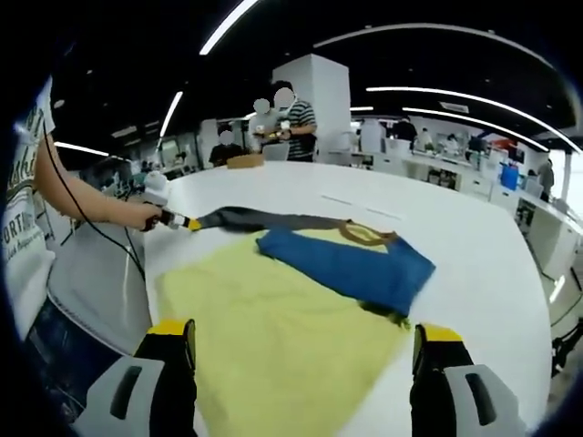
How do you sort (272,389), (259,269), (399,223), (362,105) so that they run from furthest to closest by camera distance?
(362,105) > (399,223) > (259,269) > (272,389)

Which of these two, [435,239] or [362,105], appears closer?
[435,239]

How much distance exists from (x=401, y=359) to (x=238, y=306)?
0.216m

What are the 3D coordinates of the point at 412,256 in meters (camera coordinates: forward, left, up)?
(0.310, -0.202, -0.039)

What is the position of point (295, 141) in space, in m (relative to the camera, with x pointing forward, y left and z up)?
(1.620, 0.055, 0.855)

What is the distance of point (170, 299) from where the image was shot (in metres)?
0.245

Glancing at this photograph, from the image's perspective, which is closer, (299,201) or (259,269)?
(259,269)

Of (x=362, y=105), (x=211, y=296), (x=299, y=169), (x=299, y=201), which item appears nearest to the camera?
(x=211, y=296)

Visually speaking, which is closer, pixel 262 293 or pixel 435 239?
pixel 262 293

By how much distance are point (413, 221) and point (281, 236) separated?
34.4 centimetres

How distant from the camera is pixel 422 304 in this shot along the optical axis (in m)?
0.221

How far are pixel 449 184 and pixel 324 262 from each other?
16.254 feet

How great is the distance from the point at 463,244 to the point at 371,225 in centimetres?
24.2

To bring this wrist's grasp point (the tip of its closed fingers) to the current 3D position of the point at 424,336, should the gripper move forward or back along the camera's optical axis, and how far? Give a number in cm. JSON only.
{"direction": "back", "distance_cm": 5.2}

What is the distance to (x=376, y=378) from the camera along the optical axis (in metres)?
0.143

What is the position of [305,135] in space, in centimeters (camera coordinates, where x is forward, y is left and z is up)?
(161.2, -3.7, 92.0)

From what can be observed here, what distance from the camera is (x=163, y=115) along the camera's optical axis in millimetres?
3303

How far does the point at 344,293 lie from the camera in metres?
0.253

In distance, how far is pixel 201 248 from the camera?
1.264 ft

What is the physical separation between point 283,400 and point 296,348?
0.064 metres

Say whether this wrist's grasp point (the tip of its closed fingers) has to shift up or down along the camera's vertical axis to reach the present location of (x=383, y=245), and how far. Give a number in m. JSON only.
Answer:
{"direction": "up", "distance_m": 0.035}

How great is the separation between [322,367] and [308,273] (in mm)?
152

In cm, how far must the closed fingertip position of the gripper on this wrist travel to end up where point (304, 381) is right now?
9.2

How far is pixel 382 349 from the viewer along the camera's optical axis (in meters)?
0.173

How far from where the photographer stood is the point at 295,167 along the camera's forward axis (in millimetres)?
1281

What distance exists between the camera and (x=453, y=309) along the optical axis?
199 millimetres

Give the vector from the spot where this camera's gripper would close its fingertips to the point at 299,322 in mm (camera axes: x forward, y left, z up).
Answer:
(89, 14, -51)
